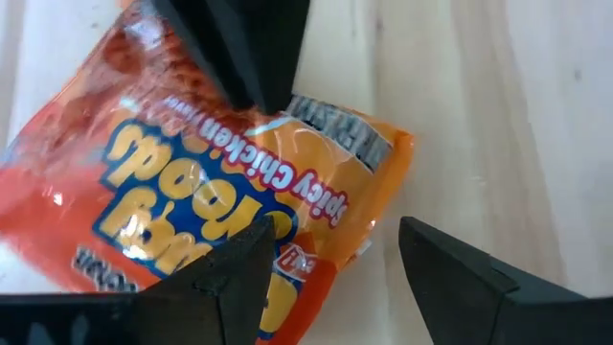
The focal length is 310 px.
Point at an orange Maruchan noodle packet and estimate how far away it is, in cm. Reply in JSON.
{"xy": [144, 172], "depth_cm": 10.7}
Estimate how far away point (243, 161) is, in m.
0.11
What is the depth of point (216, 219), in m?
0.10
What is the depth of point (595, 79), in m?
0.14
